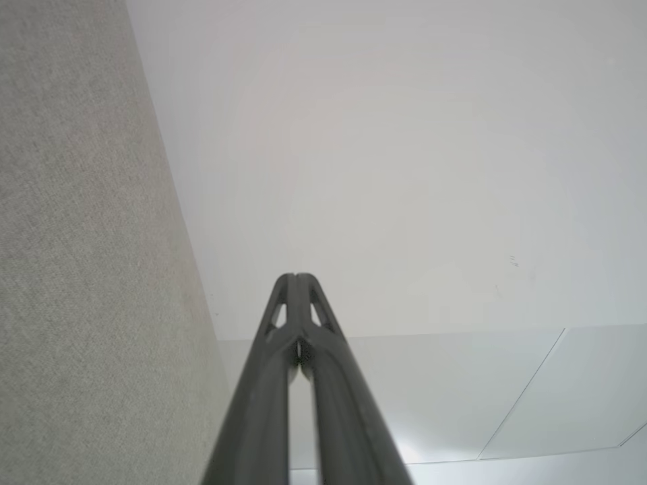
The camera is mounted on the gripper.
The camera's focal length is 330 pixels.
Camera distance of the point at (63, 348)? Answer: 18.3 centimetres.
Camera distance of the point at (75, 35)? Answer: 20.1 centimetres.
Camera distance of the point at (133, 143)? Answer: 27.7 centimetres.
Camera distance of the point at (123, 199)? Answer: 25.6 centimetres.
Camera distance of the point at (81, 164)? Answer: 20.3 centimetres.
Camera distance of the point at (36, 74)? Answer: 16.6 centimetres.
